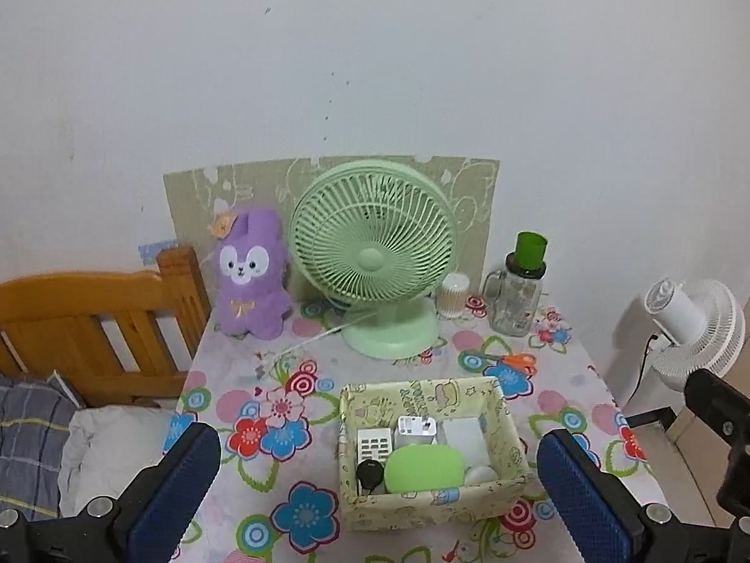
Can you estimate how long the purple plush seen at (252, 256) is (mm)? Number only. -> 216
